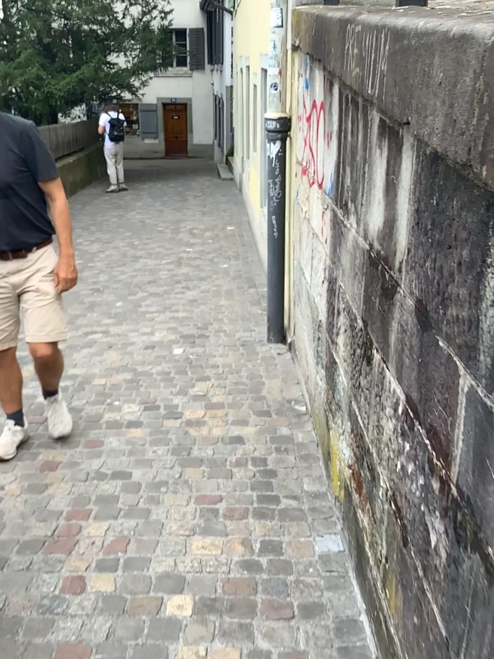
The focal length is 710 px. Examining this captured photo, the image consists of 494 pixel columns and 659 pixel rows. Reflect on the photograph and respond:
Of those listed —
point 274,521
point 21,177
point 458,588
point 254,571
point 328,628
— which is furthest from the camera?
point 21,177

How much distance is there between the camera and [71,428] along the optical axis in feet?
11.1

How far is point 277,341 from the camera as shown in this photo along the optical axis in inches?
182

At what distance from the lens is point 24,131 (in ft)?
9.13

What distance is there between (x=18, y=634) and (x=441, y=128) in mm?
1767

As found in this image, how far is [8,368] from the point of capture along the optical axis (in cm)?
296

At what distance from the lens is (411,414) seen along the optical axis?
1444 millimetres

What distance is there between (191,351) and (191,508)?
1.85 meters

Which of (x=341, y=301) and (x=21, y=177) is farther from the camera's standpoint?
(x=21, y=177)

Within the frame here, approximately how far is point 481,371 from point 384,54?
0.66 m

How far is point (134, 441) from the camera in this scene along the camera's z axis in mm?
3224

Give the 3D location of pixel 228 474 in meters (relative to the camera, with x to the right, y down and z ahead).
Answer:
(-0.08, 0.59, 2.90)

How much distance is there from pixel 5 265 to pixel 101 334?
2.02 meters

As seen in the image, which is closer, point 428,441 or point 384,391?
point 428,441

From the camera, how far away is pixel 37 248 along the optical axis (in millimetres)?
2854

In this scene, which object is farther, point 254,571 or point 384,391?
point 254,571

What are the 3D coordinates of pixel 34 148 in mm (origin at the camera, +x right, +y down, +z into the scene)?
(-828, -707, 2781)

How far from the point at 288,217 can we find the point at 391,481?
2.88m

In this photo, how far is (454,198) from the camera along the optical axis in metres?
1.16

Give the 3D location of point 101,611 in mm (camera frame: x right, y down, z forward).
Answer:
(-431, 835, 2085)

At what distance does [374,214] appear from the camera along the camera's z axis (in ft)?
6.04

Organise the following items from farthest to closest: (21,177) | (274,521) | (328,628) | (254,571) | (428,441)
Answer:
(21,177) → (274,521) → (254,571) → (328,628) → (428,441)

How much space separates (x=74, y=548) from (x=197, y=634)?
0.63 meters
